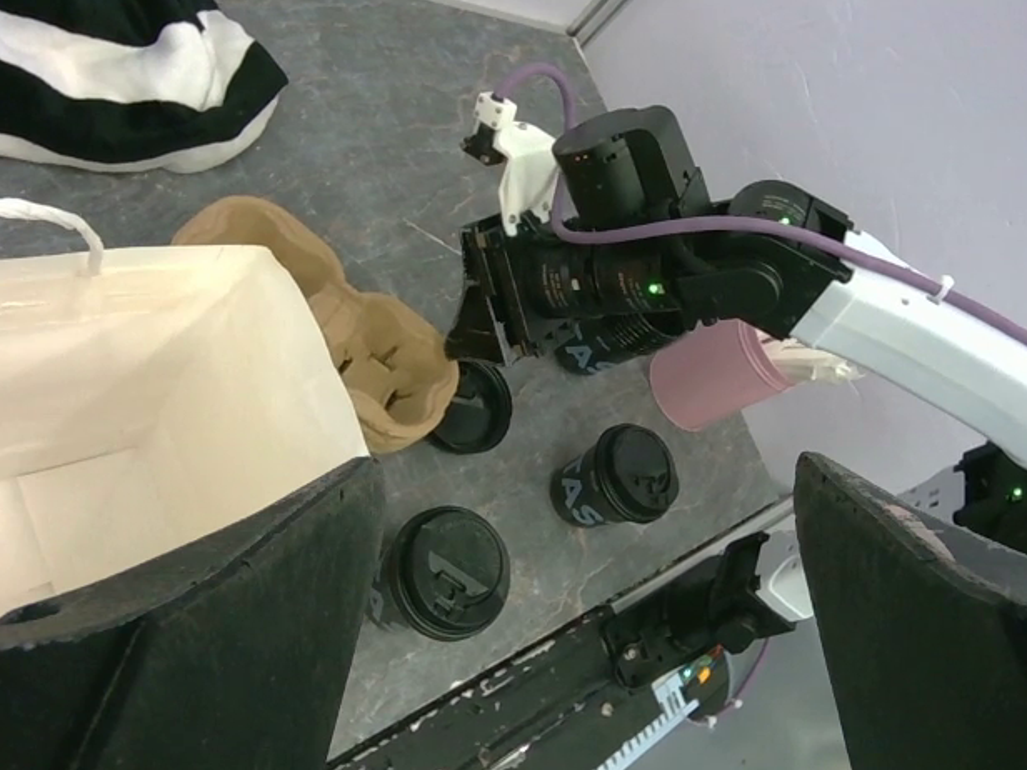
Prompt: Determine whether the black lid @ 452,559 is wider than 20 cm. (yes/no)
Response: No.

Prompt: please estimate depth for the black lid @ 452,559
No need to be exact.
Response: 49 cm.

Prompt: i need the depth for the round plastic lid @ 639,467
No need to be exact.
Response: 63 cm.

